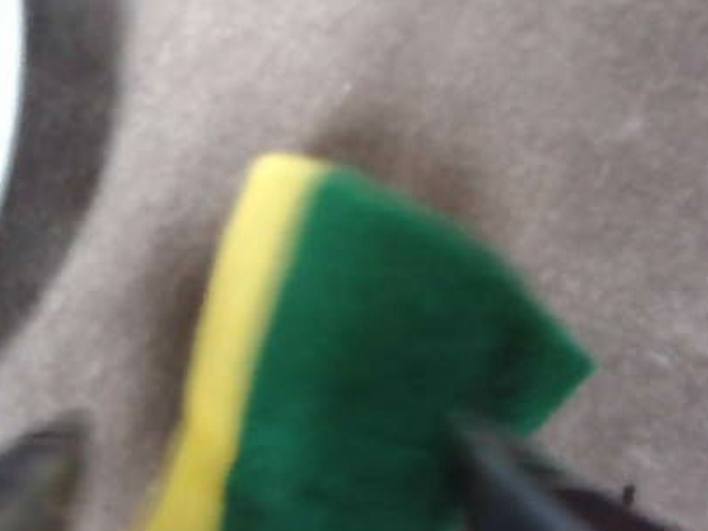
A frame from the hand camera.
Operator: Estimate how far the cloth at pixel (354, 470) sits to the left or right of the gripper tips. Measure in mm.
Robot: Roughly 14 mm to the right for the cloth at pixel (354, 470).
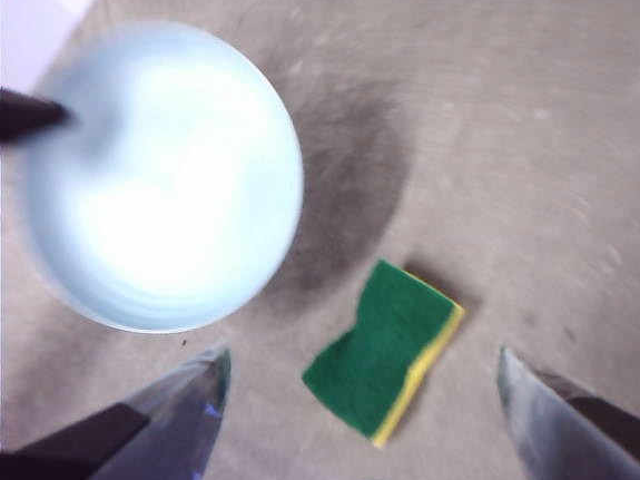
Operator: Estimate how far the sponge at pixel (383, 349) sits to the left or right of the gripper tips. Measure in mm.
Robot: Roughly 12 mm to the right for the sponge at pixel (383, 349).
